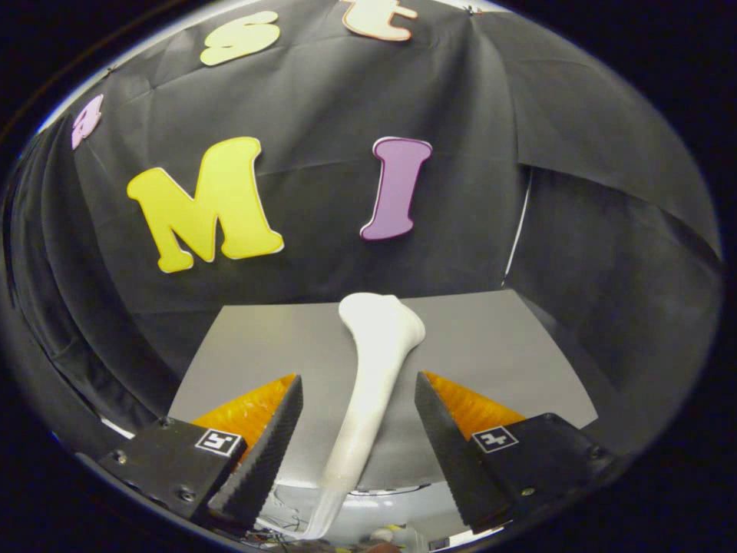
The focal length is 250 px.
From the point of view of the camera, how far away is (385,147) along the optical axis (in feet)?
1.449

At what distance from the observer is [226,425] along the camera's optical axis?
0.243 feet

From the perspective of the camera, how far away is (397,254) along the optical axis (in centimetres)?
60.4

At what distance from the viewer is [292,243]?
54.6 centimetres

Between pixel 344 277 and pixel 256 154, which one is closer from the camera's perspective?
pixel 256 154

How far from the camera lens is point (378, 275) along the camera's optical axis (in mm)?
631

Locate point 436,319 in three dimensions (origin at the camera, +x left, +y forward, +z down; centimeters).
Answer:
(-9.7, 34.0, 6.9)

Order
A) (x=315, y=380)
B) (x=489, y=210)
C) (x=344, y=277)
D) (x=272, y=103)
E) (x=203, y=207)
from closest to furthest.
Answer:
(x=315, y=380) < (x=272, y=103) < (x=203, y=207) < (x=489, y=210) < (x=344, y=277)

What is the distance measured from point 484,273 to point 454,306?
0.328 m

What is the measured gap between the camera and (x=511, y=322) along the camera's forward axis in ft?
1.028

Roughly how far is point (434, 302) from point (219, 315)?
14.33 inches

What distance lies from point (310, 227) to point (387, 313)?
0.336 meters

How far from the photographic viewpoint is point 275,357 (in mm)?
281

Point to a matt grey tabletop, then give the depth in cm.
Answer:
(513,346), 27.1 cm

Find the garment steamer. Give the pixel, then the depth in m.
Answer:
(374, 360), 0.235 m

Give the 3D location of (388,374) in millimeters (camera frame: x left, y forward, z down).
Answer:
(-20, 223, 109)

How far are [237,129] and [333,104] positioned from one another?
0.202 meters

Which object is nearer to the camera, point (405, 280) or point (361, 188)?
point (361, 188)

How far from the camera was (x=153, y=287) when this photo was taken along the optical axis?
497 mm
